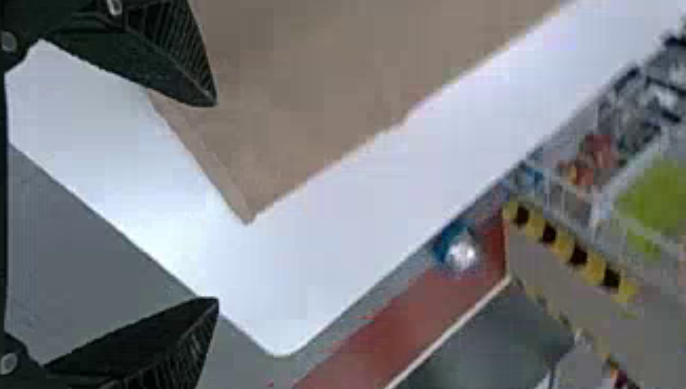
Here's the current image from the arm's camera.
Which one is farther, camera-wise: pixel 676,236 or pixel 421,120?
Pixel 676,236.
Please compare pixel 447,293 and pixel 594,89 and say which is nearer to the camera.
Pixel 594,89.
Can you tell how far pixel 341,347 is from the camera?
2.34 m.
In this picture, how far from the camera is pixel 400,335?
2.67 m.
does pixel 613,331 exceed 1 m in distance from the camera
Yep.
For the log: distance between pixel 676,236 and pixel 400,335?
1.61 m.
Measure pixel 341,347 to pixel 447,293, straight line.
0.78 m.
